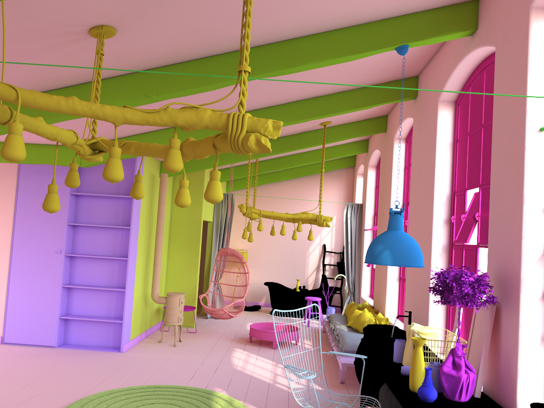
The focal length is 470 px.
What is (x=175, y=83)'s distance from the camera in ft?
14.2

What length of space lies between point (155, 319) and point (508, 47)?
7.23m

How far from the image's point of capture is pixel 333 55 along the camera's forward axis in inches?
168

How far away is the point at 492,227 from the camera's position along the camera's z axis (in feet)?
12.0

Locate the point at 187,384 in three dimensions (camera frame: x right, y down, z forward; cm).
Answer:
(-104, 215, 579)

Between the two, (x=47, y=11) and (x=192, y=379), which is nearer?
(x=47, y=11)

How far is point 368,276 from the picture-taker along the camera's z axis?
10087mm

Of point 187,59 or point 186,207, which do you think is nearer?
point 187,59

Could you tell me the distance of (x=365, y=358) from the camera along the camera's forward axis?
518cm

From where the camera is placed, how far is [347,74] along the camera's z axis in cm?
563

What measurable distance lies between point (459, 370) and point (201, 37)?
3241mm

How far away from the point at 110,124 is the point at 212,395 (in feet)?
11.2

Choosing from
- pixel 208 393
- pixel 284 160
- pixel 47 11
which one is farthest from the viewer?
pixel 284 160

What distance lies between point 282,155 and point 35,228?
16.7ft

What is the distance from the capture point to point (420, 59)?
5.60 meters

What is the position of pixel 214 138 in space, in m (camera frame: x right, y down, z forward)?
(-0.30, -0.38, 2.51)

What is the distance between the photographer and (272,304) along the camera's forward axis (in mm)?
11226

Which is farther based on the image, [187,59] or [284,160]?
[284,160]

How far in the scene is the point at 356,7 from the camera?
3.93 metres

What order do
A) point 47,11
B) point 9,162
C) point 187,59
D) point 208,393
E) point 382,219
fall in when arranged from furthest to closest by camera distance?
point 382,219, point 9,162, point 208,393, point 187,59, point 47,11

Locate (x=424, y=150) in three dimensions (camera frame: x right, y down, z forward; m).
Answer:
(1.86, -0.73, 5.77)

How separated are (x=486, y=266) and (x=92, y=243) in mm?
11274

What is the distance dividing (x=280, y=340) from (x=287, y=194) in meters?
5.34
